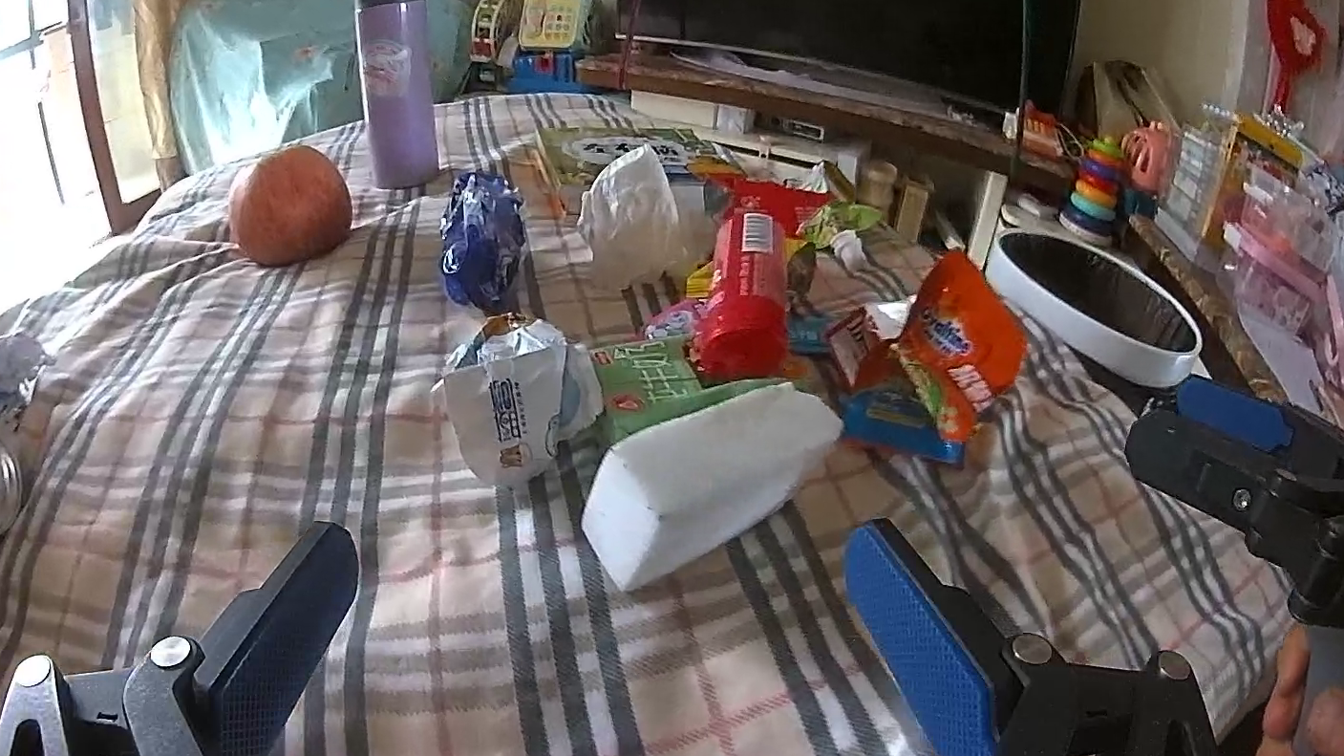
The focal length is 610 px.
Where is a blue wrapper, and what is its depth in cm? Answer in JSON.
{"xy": [483, 243], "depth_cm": 32.0}
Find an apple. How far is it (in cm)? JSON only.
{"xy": [290, 219], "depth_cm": 37.9}
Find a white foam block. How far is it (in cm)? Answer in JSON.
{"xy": [711, 477], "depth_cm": 17.8}
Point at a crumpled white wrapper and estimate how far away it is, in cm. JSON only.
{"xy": [515, 400], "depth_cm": 22.3}
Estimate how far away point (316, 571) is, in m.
0.090
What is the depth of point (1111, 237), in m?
0.983
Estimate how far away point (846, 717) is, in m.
0.153
